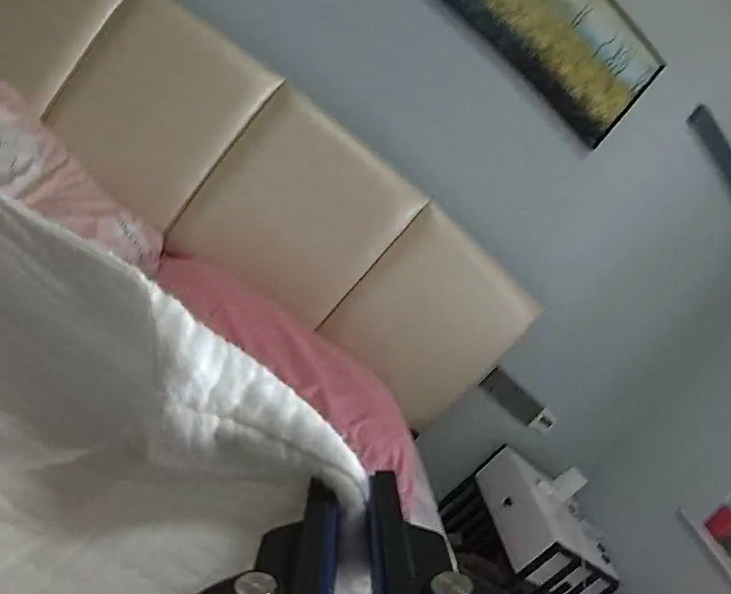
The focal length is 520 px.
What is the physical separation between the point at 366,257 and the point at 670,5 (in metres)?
1.284

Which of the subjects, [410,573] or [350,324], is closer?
[410,573]

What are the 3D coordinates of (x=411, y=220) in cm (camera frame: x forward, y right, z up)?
(132.0, 11.7, 19.6)

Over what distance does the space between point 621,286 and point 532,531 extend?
81.6 cm

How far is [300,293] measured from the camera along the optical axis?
133.9cm

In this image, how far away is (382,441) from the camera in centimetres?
106.0

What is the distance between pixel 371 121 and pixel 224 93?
38.0 centimetres

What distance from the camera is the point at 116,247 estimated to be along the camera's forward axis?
1.014 metres

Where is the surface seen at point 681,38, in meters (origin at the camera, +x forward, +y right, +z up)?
(1.286, 1.006, 0.853)

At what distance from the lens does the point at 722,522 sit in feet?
3.940

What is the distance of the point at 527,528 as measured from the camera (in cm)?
134.1

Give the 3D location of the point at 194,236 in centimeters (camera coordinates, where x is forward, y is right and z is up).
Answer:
(125.9, -43.1, 15.7)

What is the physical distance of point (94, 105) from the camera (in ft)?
3.656

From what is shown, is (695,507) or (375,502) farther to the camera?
(695,507)

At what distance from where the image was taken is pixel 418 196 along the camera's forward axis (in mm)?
1304

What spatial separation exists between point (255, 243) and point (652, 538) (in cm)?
151.0

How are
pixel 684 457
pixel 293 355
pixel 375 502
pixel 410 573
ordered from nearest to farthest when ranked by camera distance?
1. pixel 410 573
2. pixel 375 502
3. pixel 293 355
4. pixel 684 457

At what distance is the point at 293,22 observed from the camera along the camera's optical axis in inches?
46.69

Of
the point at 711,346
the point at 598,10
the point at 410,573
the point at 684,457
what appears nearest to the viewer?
the point at 410,573

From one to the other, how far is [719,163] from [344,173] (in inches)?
50.52

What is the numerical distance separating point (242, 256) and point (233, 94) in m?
0.409

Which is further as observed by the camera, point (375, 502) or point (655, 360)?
point (655, 360)

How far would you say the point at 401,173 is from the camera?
4.423 feet
